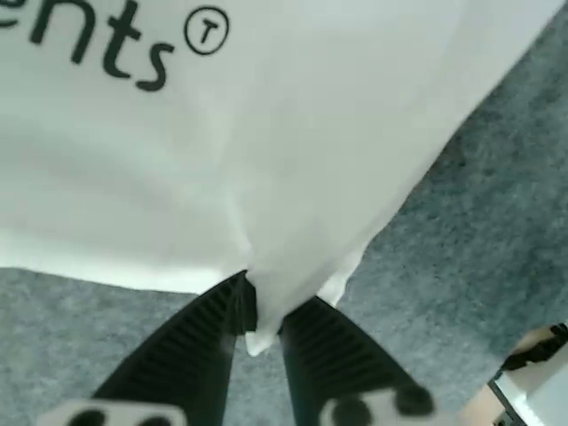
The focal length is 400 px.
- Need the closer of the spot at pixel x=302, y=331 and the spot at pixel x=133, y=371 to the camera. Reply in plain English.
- Looking at the spot at pixel x=302, y=331 and the spot at pixel x=133, y=371, what sits nearer the lens is the spot at pixel x=133, y=371.
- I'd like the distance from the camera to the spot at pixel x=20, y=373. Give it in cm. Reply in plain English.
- The distance between the lens and the spot at pixel x=20, y=373 is 14.3 centimeters.
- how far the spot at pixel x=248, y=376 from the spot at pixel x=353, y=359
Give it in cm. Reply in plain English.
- The distance separating the spot at pixel x=248, y=376 and the spot at pixel x=353, y=359 is roughly 7.4 centimeters.
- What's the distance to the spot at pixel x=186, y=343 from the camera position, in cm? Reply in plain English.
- Seen from the camera, the spot at pixel x=186, y=343 lies at a depth of 12.5 centimeters.
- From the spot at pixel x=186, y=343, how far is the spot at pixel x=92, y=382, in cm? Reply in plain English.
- A string stretched from the spot at pixel x=186, y=343 to the spot at pixel x=92, y=382 would measure 6.0 centimeters.
